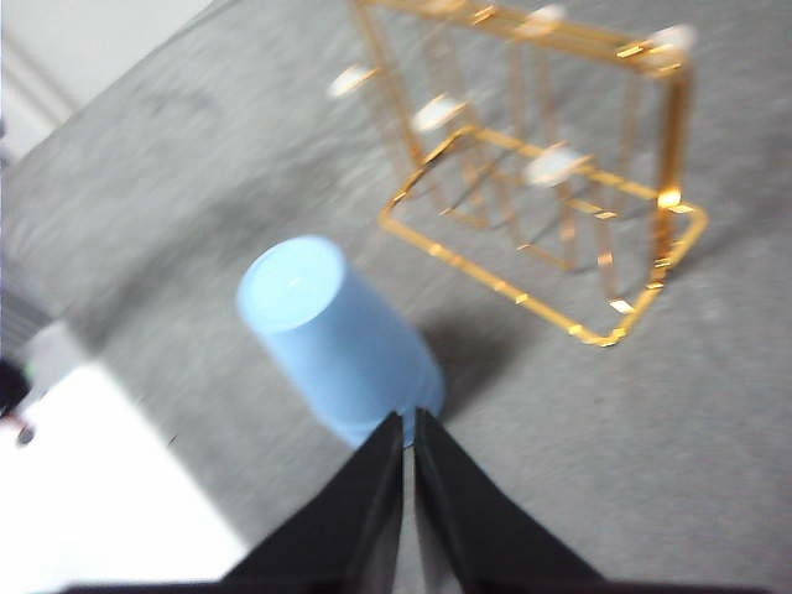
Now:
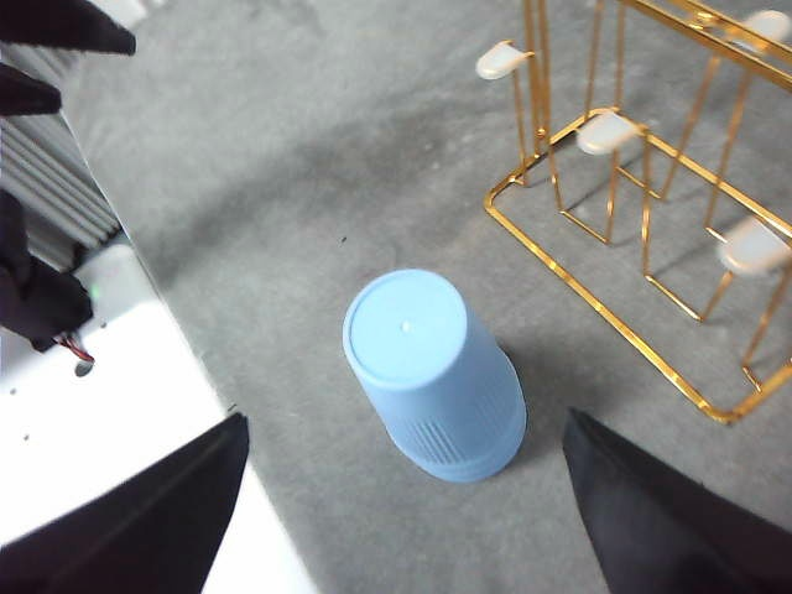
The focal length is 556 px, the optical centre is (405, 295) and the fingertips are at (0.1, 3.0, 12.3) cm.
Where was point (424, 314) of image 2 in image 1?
[307, 268]
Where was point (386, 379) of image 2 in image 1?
[279, 322]
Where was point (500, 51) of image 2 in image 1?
[350, 73]
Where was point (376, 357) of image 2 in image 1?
[272, 311]
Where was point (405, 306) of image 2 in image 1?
[291, 266]
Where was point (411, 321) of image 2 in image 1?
[297, 276]
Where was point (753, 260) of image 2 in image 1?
[557, 173]
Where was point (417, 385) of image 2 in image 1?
[305, 322]
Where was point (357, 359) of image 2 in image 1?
[256, 318]
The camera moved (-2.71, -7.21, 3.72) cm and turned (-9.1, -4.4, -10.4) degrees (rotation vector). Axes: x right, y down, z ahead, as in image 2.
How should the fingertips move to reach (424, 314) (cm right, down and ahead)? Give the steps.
Match in image 1: (307, 268)
Lens distortion: small
With the camera's turn undone = (307, 268) rotated by (9.1, 4.4, 10.4) degrees = (363, 165)
Parallax in y = 165 - 314 = -149 px
Pixels from centre = 165 - 295 = -130 px
Depth = (focal length · move down - pixels from centre · move ahead) / parallax = (556 · (-7.21) - (-130) · 3.72) / (-149) = (-4008.76 - (-483.6)) / (-149) = -3525.16 / (-149) = 23.7 cm
Right of the camera = (x - centre x) · depth / focal length = (424 - 405) · 23.7 / 556 = 0.8 cm
Down from the camera = (y - centre y) · depth / focal length = (314 - 295) · 23.7 / 556 = 0.8 cm
From the fingertips = (right, down, depth) - fingertips = (0.8, 0.8, 23.7) - (0.1, 3.0, 12.3) = (0.7, -2.2, 11.4) cm
If I closed now, would that point be between the fingertips? no
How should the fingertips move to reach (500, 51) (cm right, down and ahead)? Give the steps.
Match in image 1: (350, 73)
Lens distortion: small
With the camera's turn undone = (350, 73) rotated by (9.1, 4.4, 10.4) degrees = (443, -39)
Parallax in y = -39 - 51 = -90 px
Pixels from centre = -39 - 295 = -334 px
Depth = (focal length · move down - pixels from centre · move ahead) / parallax = (556 · (-7.21) - (-334) · 3.72) / (-90) = (-4008.76 - (-1242.48)) / (-90) = -2766.28 / (-90) = 30.7 cm
Right of the camera = (x - centre x) · depth / focal length = (500 - 405) · 30.7 / 556 = 5.2 cm
Down from the camera = (y - centre y) · depth / focal length = (51 - 295) · 30.7 / 556 = -13.5 cm
From the fingertips = (right, down, depth) - fingertips = (5.2, -13.5, 30.7) - (0.1, 3.0, 12.3) = (5.1, -16.5, 18.4) cm
If I closed now, would that point be between the fingertips? no
